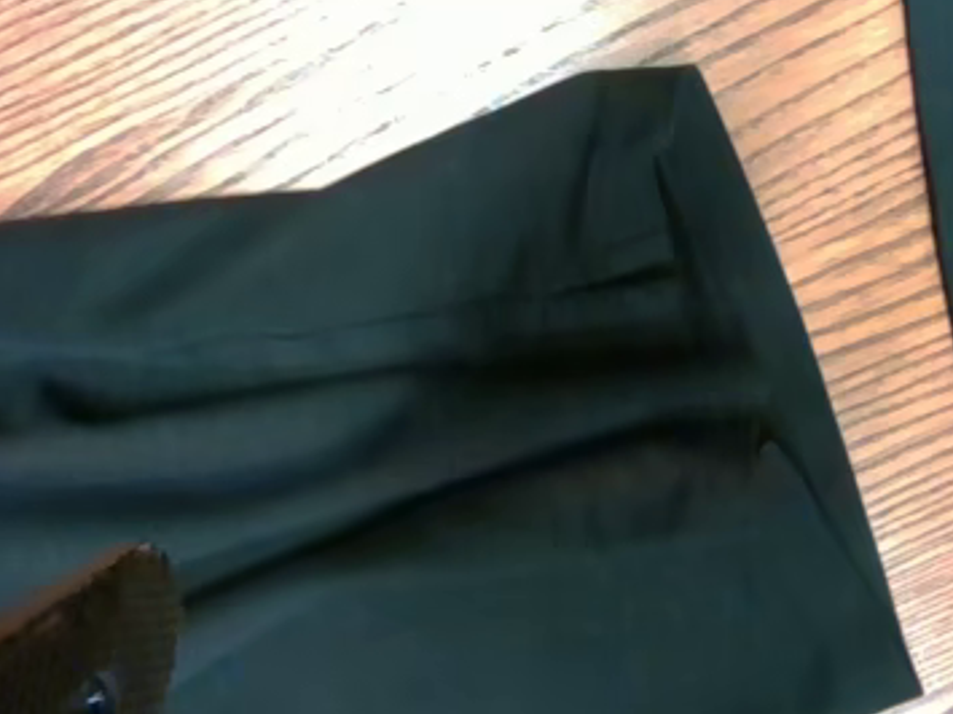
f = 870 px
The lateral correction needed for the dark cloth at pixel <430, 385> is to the left.
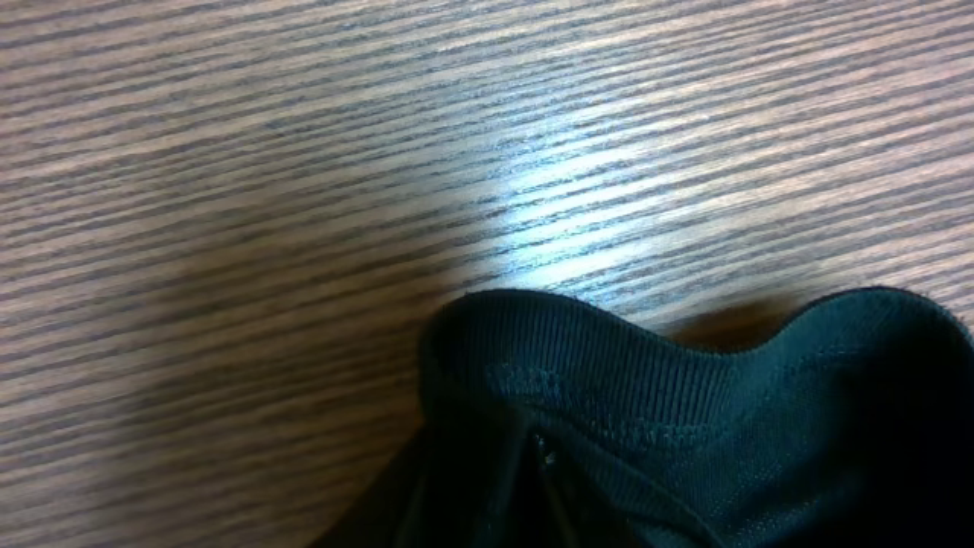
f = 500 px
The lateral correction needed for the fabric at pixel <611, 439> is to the right.
